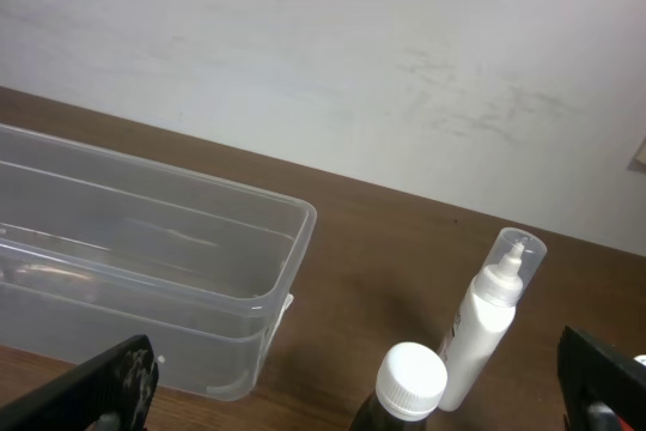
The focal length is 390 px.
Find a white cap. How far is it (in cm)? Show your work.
Position in the image: (412, 376)
Edges: (381, 368), (441, 395)
Size in the image = √((441 - 381)² + (395 - 368)²) = 66 px
Real size ≈ 2.7 cm
Distance = focal length · real size / size in the image = 390 · 2.7 / 66 = 16.0 cm
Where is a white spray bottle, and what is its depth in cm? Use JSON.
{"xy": [483, 319], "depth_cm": 24.1}
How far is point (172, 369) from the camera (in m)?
0.245
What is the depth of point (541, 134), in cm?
55.4
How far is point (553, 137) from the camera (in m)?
0.553
